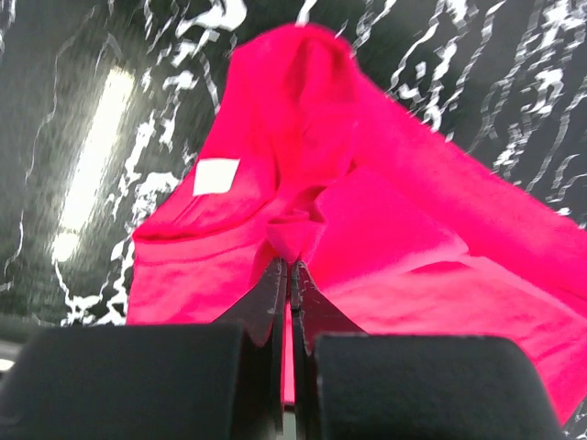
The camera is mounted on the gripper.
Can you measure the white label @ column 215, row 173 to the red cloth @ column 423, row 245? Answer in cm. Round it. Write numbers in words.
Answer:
nineteen centimetres
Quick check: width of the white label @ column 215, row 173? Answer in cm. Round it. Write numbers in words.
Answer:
three centimetres
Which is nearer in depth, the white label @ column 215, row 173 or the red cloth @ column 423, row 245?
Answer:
the white label
